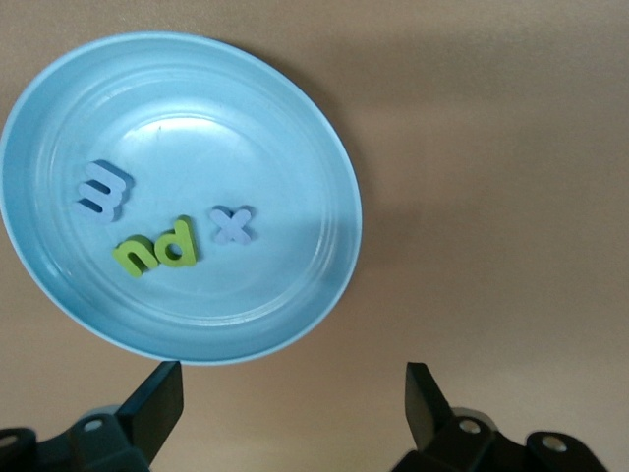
Moving forward 3 cm along where it's aimed, does the hand stay short of the blue plate seen at (295, 118)?
Yes

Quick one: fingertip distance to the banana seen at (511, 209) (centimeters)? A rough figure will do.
I don't see the banana anywhere in the frame.

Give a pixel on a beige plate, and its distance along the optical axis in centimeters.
The camera can't see the beige plate from here.

